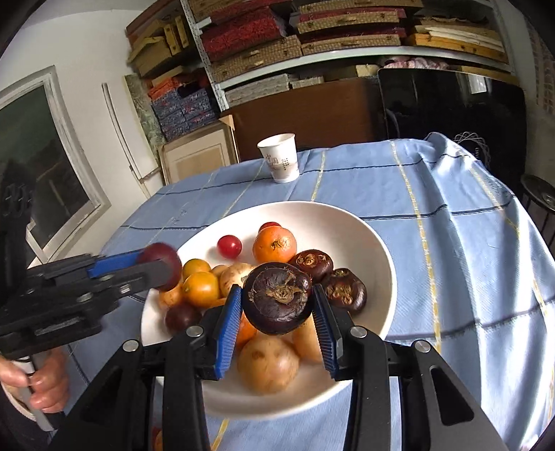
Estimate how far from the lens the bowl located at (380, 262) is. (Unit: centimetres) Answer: 18 centimetres
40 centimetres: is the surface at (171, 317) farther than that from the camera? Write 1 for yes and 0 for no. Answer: 0
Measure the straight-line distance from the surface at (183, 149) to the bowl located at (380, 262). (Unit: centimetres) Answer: 147 centimetres
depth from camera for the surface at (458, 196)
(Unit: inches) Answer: 9 inches
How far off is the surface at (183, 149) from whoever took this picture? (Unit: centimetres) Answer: 134 centimetres
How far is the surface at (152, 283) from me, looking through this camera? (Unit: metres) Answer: 0.13 metres
